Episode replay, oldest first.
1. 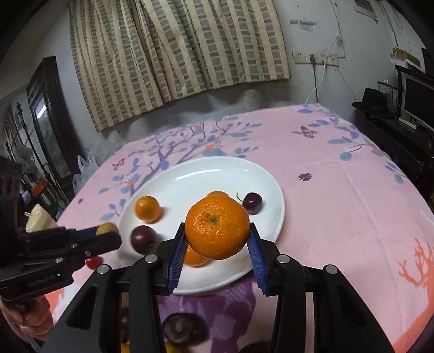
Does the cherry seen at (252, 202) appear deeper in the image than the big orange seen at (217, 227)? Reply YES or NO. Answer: YES
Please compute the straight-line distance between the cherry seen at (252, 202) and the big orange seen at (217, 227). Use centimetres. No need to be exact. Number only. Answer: 13
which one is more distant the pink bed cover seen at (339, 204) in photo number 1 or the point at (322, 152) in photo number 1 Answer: point at (322, 152) in photo number 1
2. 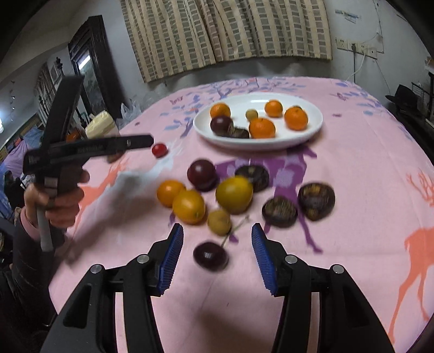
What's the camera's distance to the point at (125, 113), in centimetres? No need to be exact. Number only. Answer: 122
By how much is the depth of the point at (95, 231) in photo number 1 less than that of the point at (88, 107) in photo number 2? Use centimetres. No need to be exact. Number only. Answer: 120
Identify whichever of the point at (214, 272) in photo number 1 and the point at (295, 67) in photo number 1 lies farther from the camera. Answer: point at (295, 67) in photo number 1
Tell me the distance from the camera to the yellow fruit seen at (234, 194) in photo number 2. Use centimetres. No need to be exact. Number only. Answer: 17
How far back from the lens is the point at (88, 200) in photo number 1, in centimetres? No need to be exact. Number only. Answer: 39
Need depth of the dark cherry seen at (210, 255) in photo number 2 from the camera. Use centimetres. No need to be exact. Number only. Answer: 13
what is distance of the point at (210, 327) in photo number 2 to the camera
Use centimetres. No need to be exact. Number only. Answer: 10
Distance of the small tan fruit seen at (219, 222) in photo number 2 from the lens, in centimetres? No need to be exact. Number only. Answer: 16
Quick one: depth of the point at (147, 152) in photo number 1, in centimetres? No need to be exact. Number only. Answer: 51
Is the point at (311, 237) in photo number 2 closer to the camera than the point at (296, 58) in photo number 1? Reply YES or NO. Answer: YES
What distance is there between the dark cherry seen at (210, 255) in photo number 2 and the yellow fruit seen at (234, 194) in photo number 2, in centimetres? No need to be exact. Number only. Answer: 7
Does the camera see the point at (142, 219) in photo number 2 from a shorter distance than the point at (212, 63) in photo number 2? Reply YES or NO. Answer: YES
